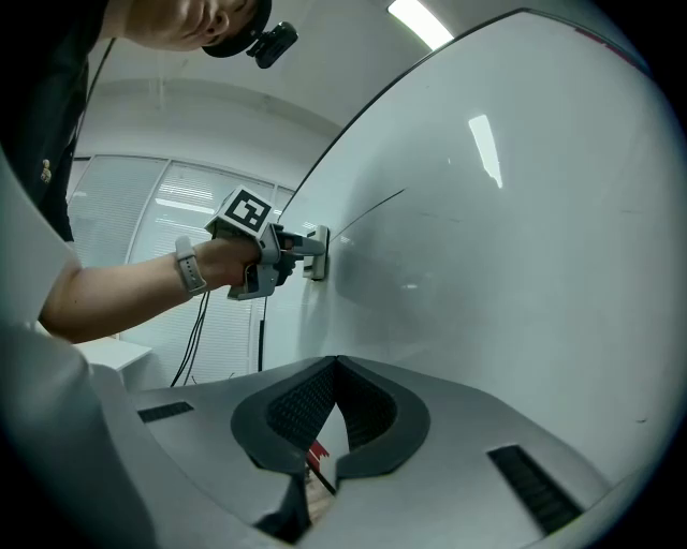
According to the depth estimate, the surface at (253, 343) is 1.111 m from the camera.
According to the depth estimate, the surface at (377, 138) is 0.234 m from the camera.
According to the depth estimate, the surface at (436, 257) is 0.141 m from the camera.
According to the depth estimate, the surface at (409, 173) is 0.173 m from the camera.
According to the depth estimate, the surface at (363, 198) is 0.243 m from the camera.
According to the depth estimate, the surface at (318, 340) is 0.288 m from the camera.
